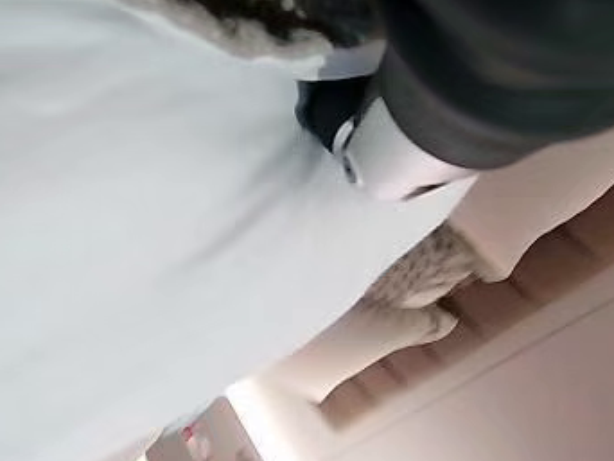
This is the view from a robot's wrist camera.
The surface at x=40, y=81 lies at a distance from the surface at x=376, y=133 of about 4.9 centimeters.
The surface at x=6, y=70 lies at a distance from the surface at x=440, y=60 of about 6.3 centimeters.
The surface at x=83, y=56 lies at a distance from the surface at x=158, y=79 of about 1.0 centimeters.
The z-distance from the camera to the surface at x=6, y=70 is 6.7 centimeters.
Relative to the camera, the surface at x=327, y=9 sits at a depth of 7.2 centimeters.
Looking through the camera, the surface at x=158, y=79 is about 7.2 centimeters away.
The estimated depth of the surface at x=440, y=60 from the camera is 8.9 centimeters.
